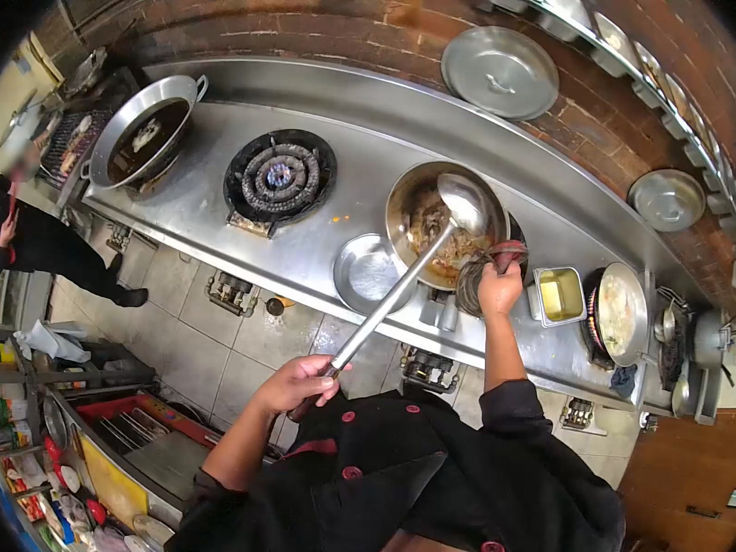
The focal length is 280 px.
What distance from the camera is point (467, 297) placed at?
0.53m

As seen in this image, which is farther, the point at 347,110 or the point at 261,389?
the point at 347,110

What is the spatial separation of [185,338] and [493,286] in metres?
1.60

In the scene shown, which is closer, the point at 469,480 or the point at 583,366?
the point at 469,480

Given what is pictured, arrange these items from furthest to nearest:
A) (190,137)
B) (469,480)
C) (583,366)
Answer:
1. (190,137)
2. (583,366)
3. (469,480)

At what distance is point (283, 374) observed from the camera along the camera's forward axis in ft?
1.25

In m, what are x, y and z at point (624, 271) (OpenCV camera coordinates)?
(0.892, -0.030, 0.683)

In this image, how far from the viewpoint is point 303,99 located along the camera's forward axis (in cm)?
79.7

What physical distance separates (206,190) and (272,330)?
861 mm

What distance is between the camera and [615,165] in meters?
0.56

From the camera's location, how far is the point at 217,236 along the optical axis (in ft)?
2.33

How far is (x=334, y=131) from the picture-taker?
801 mm

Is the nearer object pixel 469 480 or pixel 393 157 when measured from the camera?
pixel 469 480

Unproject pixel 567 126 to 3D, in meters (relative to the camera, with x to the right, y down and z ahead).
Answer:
(0.556, -0.435, 0.567)

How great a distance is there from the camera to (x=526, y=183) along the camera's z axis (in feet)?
2.48

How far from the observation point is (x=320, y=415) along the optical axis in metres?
0.60

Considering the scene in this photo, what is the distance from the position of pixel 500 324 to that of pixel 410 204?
1.076ft

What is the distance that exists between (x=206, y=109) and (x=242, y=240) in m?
0.64

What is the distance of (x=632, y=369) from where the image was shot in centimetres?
62.8

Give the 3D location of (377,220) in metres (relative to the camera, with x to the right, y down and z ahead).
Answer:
(0.024, -0.145, 0.736)

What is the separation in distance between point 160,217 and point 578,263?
4.470ft

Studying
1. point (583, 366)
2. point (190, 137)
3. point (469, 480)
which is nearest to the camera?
point (469, 480)

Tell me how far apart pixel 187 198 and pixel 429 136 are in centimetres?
76.1
